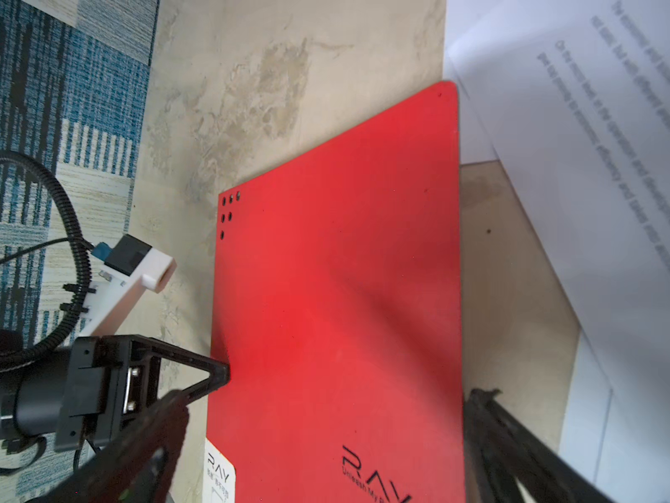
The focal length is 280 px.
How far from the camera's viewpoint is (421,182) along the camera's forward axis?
0.152 m

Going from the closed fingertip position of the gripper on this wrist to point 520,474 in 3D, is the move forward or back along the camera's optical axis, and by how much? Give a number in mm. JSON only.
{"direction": "back", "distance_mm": 24}

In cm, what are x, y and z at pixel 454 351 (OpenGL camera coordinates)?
(5.6, -4.4, -13.5)

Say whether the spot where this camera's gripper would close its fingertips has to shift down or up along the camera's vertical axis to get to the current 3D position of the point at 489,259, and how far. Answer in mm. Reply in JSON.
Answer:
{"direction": "up", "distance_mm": 46}

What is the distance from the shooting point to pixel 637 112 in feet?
0.373

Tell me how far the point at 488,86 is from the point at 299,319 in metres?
0.169

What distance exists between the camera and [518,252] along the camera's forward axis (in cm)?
13.6

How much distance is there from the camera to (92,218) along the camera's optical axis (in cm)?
52.3

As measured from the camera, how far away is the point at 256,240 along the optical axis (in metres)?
0.243

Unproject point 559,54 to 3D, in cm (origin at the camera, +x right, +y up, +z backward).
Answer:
(10.0, 8.3, -12.9)

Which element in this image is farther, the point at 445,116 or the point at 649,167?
the point at 445,116

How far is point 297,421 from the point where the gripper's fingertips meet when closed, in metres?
0.117

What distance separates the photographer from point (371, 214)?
0.168 m

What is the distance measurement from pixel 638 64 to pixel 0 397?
380mm

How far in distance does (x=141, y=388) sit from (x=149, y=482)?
15.6 centimetres

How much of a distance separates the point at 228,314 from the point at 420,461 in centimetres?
19.3

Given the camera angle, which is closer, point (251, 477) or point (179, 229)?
point (251, 477)

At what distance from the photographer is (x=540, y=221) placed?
0.429 feet

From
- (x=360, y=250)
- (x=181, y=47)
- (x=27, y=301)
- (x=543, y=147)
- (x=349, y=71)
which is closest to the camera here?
(x=543, y=147)

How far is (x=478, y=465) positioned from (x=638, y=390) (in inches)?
2.94

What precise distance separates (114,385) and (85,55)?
57.2cm

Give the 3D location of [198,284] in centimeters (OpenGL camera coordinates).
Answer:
(-16.1, -3.6, -32.7)

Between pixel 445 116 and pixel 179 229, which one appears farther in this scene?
pixel 179 229

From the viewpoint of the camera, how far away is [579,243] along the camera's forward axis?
0.122 meters

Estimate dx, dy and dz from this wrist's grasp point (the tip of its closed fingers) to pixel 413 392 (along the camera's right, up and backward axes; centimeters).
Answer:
(4.4, -1.7, -5.0)

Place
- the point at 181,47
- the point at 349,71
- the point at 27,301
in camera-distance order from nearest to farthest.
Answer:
the point at 349,71
the point at 181,47
the point at 27,301

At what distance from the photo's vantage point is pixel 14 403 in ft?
0.591
